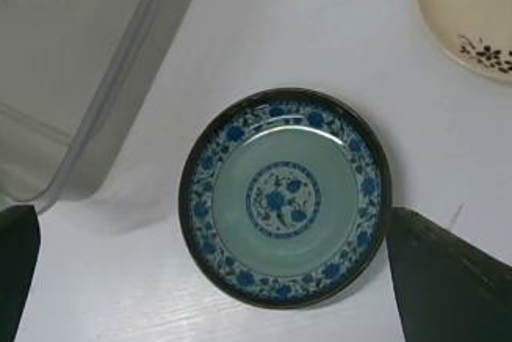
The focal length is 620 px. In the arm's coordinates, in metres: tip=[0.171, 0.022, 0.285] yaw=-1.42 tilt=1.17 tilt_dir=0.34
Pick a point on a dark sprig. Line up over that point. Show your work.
Dark sprig: pixel (497, 57)
Going straight down, the gripper lands at: (394, 276)
Offset right in the picture ~ 0.074 m
Offset up in the picture ~ 0.139 m
Picture right, in the arm's axes = (cos(yaw), sin(yaw)) = (cos(-1.42), sin(-1.42)) = (0.150, -0.989)
Picture up, in the arm's axes = (-sin(yaw), cos(yaw)) = (0.989, 0.150)
Move = offset right * picture right + offset up * picture up = 0.074 * (0.150, -0.989) + 0.139 * (0.989, 0.150) = (0.149, -0.052) m
New position = tip + move = (0.171, 0.022) + (0.149, -0.052) = (0.320, -0.030) m
Distance to move = sqrt(0.149**2 + (-0.052)**2) = 0.158 m
Lined up already (within 0.02 m)? 0.158 >= 0.02, so no
